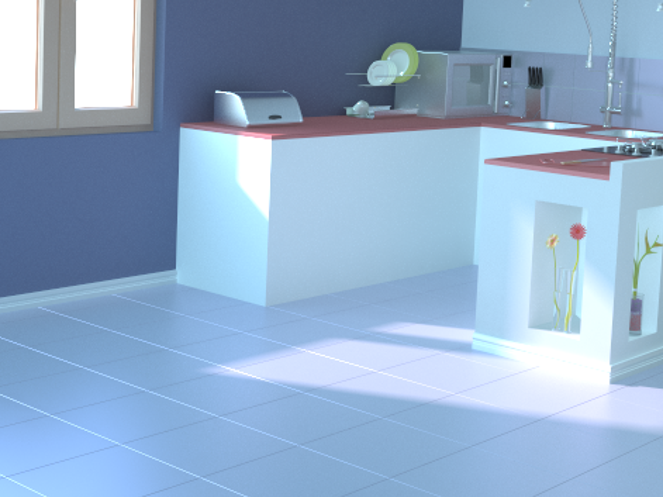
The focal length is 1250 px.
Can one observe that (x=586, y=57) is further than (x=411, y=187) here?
Yes

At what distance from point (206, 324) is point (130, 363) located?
2.11 ft

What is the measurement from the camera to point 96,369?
14.7 feet

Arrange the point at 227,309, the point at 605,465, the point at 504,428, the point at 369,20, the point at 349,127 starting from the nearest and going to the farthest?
the point at 605,465, the point at 504,428, the point at 227,309, the point at 349,127, the point at 369,20

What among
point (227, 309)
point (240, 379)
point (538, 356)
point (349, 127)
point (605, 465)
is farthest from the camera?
point (349, 127)

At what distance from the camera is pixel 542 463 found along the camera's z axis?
12.2 feet

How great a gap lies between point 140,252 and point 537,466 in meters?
2.56

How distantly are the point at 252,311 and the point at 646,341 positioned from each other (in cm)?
166

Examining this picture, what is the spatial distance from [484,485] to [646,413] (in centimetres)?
94

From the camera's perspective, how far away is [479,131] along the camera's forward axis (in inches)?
255

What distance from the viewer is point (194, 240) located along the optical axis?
5.77 metres

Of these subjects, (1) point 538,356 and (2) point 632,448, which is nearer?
(2) point 632,448

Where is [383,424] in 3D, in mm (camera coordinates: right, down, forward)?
(166, 554, 4010)

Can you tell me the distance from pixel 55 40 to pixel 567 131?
2.55m

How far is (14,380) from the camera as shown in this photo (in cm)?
430

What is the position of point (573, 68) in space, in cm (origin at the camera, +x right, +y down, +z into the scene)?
(132, -98, 674)

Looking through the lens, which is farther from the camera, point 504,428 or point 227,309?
point 227,309

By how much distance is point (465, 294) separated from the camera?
19.3 feet

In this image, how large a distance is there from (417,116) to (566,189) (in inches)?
88.6

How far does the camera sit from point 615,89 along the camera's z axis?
6.58 meters

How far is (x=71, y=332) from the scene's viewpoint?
494 centimetres

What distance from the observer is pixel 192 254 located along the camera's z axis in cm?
579

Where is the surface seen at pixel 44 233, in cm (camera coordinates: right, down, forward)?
(-121, -7, 530)
